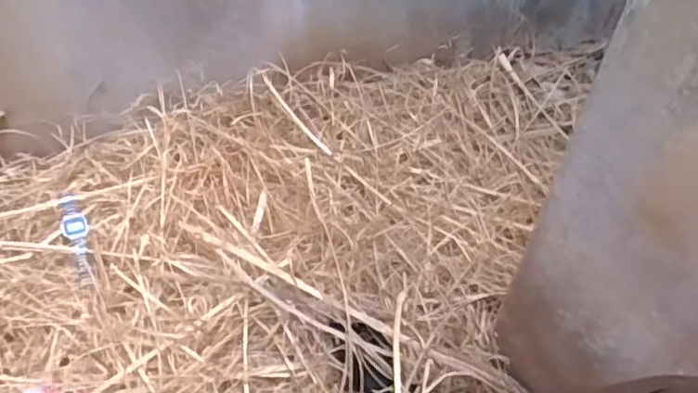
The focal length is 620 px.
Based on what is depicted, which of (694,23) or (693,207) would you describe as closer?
(694,23)

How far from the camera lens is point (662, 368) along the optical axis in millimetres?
571

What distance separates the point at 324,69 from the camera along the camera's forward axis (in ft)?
3.541

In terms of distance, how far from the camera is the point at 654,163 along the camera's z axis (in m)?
0.511

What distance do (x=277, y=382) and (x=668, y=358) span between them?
1.466 ft

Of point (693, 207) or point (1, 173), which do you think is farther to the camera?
point (1, 173)

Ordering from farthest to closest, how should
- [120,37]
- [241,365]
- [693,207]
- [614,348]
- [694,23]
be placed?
[120,37] → [241,365] → [614,348] → [693,207] → [694,23]

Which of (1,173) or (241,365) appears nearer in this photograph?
(241,365)

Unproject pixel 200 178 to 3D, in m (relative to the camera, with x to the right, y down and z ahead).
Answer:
(-0.222, -0.027, 0.925)

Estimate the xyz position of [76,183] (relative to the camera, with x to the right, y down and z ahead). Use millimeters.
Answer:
(-402, -19, 917)

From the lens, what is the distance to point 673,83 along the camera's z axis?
0.474 metres

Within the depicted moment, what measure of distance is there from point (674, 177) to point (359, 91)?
26.83 inches

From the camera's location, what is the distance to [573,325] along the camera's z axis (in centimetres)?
66.8

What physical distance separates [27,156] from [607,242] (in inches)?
31.80

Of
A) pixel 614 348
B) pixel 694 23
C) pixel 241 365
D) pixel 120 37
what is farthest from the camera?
pixel 120 37

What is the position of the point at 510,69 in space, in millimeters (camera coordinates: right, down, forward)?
(326, -259, 1258)

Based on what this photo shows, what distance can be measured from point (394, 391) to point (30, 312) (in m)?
0.472

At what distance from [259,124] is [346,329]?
412 mm

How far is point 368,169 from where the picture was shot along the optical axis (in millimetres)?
1000

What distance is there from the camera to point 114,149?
0.965m

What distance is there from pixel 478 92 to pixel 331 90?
310 mm

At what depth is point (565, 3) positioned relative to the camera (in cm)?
129.9

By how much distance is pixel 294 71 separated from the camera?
1.078 metres
